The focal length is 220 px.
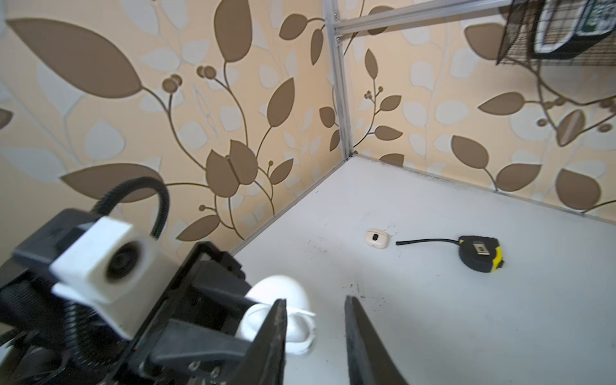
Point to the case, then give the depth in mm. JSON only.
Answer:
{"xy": [300, 329], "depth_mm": 133}

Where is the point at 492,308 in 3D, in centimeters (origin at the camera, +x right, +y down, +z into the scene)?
(31.3, 20.3, 38.5)

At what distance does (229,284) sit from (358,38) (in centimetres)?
74.5

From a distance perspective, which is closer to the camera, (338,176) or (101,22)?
(101,22)

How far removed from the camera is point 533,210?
1.715 ft

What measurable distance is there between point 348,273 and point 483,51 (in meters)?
0.56

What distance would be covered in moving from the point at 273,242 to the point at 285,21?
57.7cm

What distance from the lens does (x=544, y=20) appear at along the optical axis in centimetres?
31.0

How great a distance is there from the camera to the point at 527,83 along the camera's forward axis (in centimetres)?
46.5

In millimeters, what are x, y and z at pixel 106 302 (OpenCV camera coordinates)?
(-109, 57, 113)

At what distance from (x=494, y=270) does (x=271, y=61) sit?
704 mm

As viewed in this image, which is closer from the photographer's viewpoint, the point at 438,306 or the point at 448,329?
the point at 448,329

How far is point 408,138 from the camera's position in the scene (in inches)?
28.58

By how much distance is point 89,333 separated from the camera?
14.0cm

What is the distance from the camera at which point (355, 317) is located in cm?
7.8

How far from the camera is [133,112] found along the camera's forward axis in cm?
43.0

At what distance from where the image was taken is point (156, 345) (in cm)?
13.7

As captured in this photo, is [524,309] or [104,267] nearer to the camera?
[104,267]
